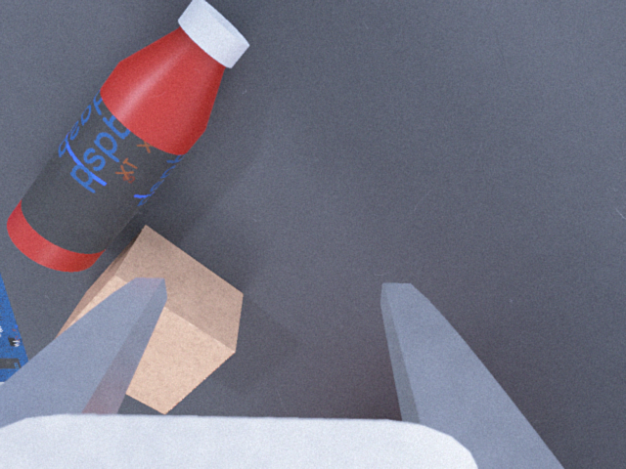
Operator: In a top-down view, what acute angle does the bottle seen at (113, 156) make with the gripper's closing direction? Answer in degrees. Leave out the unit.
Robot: 48
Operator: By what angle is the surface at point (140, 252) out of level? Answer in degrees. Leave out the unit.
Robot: 90
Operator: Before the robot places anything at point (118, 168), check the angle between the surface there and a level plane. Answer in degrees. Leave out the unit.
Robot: 11
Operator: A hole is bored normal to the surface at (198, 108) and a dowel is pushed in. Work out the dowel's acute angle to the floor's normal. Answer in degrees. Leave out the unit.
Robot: 52
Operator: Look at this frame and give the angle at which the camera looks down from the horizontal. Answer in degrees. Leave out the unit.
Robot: 62
